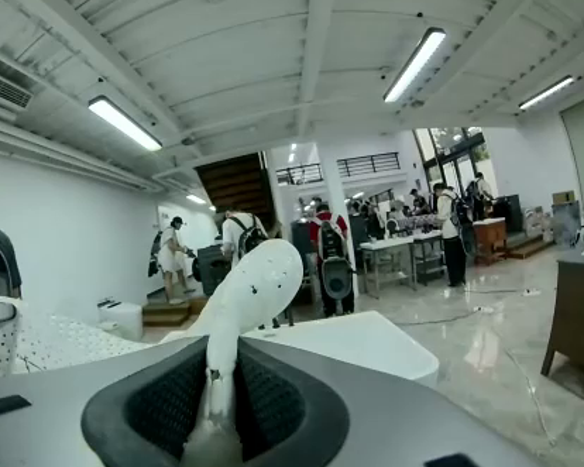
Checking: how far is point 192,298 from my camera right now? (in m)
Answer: About 3.370 m from the camera.
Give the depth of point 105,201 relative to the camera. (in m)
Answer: 2.502 m.
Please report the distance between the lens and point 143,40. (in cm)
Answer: Close to 103.8 cm.
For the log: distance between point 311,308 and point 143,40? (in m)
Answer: 3.685 m
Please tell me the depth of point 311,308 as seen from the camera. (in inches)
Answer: About 125.6 in from the camera.
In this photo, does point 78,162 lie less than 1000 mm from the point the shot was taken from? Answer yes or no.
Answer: no
